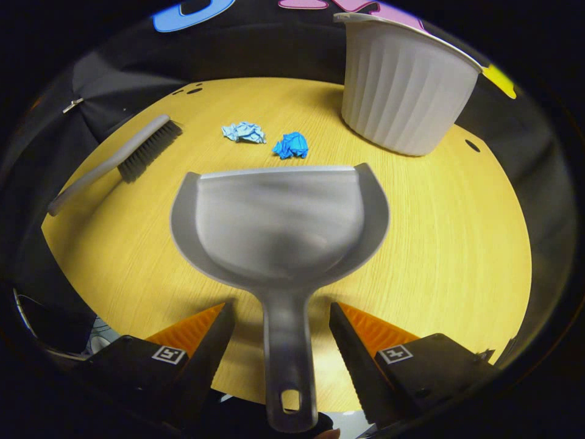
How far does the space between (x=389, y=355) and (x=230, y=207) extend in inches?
8.15

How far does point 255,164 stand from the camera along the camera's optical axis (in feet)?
0.833

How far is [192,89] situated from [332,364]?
81.4cm

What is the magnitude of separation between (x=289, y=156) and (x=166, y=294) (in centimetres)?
25.1

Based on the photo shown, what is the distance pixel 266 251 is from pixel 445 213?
26.1 cm

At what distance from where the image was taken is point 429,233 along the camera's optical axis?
208mm

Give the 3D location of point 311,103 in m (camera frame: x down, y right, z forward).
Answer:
(-0.280, 0.046, 0.349)

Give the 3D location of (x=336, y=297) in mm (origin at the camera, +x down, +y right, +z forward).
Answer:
(85, 44, 171)

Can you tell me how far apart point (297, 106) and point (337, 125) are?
104 millimetres

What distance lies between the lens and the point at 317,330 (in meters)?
0.154

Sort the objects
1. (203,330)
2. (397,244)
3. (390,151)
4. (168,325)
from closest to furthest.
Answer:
1. (203,330)
2. (168,325)
3. (397,244)
4. (390,151)

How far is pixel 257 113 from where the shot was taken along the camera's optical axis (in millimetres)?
323

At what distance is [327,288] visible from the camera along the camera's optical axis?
17.6cm

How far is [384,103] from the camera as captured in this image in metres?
0.203

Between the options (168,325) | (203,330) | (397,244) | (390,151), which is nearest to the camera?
(203,330)

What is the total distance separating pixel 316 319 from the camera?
0.159m

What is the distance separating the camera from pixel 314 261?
0.182 metres

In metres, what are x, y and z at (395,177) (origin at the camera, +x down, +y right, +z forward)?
(-0.069, 0.151, 0.251)

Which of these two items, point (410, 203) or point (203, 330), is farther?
point (410, 203)

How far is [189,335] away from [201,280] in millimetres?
96

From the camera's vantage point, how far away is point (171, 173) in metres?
0.245

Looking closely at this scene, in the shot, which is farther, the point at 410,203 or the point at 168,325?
the point at 410,203
